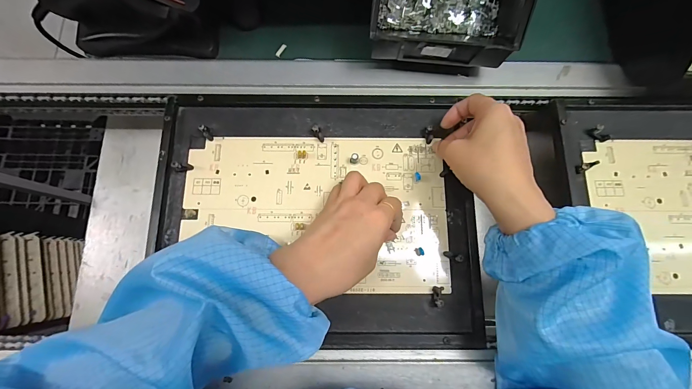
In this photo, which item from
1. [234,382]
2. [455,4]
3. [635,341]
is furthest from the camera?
[455,4]

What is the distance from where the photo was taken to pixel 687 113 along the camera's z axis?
36.0 cm

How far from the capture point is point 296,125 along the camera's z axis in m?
0.361

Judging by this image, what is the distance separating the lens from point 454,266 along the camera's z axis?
0.328m

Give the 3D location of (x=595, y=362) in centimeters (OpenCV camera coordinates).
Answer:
(18.2, 12.3, 22.2)

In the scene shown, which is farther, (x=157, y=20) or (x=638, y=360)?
(x=157, y=20)

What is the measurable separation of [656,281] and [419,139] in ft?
0.985

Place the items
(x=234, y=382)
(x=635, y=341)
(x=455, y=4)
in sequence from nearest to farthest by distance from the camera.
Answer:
(x=635, y=341) < (x=234, y=382) < (x=455, y=4)

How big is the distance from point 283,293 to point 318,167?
6.76 inches

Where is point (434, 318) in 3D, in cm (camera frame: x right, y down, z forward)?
(9.2, 12.9, 31.8)

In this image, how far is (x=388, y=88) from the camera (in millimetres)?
361

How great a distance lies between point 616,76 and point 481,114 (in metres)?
0.227

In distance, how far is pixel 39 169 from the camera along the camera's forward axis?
0.929 meters

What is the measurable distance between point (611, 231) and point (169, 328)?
12.61 inches

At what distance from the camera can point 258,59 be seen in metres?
0.376

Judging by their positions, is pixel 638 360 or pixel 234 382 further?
pixel 234 382

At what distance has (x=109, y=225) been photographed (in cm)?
43.9

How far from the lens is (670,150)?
0.354 m

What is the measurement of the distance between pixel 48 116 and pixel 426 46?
3.919 feet

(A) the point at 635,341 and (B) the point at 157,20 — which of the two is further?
(B) the point at 157,20

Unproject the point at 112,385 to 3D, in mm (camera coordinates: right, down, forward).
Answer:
(-153, 125, 199)

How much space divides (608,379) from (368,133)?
0.975 feet

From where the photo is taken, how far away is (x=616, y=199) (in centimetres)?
34.3
